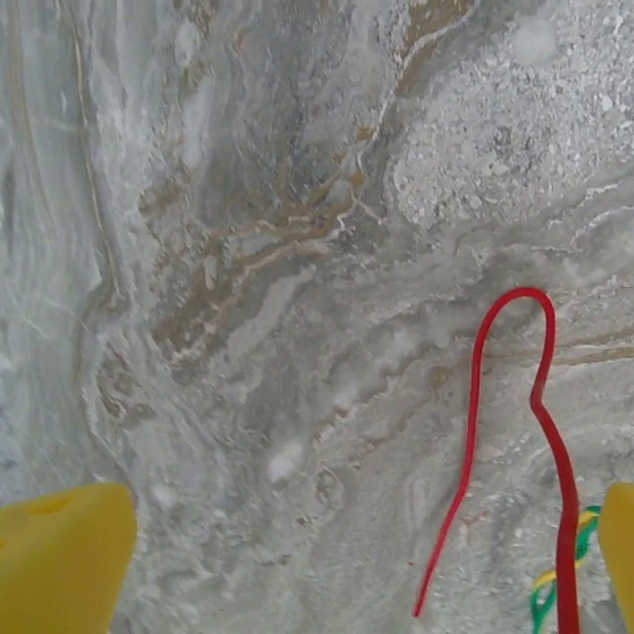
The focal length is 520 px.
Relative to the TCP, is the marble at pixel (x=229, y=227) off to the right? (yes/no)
no
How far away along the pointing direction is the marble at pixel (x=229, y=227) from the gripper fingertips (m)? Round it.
0.15 m
